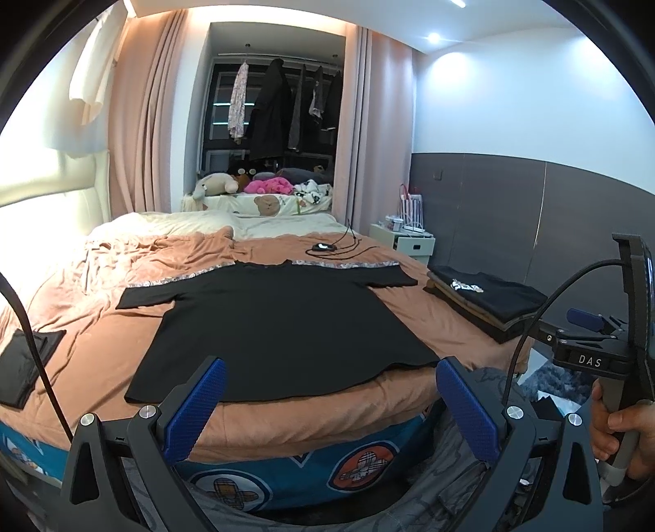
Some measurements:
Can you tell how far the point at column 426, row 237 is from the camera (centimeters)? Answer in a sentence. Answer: Measured from the camera, the point at column 426, row 237 is 187.7 cm away.
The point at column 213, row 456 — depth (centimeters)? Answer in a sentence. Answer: From the lens, the point at column 213, row 456 is about 26.5 cm away.
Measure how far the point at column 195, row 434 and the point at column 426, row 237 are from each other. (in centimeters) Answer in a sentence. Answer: Going straight from the point at column 195, row 434 to the point at column 426, row 237 covers 202.9 cm.
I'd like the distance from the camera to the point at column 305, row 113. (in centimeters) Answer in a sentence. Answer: The point at column 305, row 113 lies at roughly 197.4 cm from the camera.
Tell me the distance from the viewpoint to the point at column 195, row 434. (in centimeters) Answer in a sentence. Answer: In this image, the depth of the point at column 195, row 434 is roughly 7.2 cm.
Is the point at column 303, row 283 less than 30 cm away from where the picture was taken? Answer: No.
